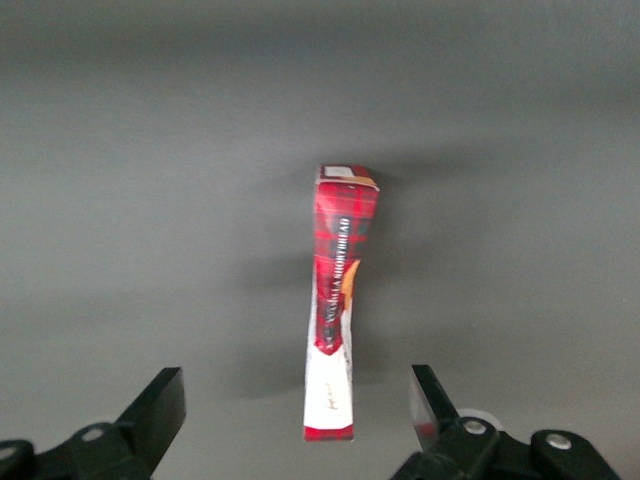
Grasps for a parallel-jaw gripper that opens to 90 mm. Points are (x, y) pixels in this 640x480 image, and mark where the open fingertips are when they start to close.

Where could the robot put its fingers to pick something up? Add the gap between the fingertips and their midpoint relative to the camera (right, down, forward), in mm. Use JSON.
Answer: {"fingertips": [[300, 312], [354, 313]], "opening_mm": 42, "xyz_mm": [4, 53, 301]}

